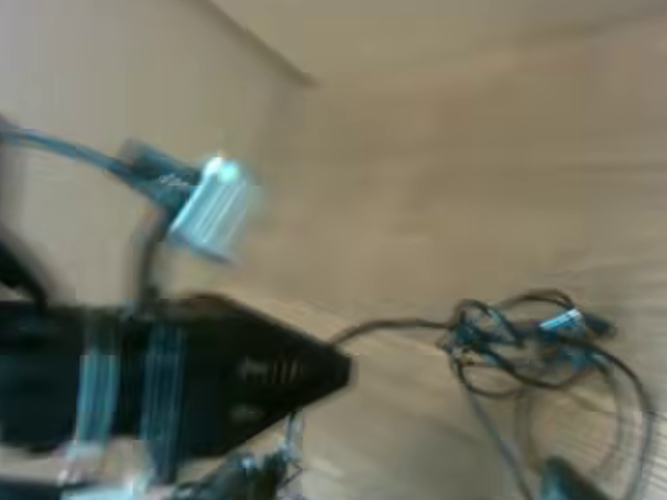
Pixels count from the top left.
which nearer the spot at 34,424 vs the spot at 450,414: the spot at 34,424
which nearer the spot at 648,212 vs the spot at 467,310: the spot at 648,212
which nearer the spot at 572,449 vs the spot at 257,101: the spot at 572,449
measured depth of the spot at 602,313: 0.463 metres
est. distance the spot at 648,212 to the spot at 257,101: 0.745 metres
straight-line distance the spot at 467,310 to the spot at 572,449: 0.179 metres
